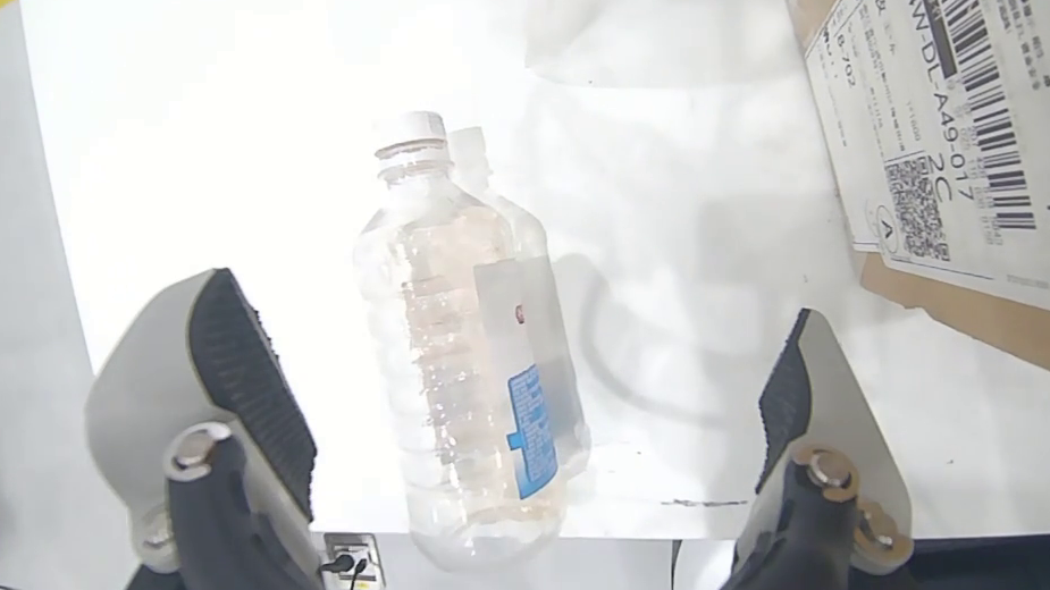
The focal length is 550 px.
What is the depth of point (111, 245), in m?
0.322
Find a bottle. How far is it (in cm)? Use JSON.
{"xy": [439, 280], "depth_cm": 18.0}
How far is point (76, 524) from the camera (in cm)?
126.6
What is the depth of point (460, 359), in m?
0.182
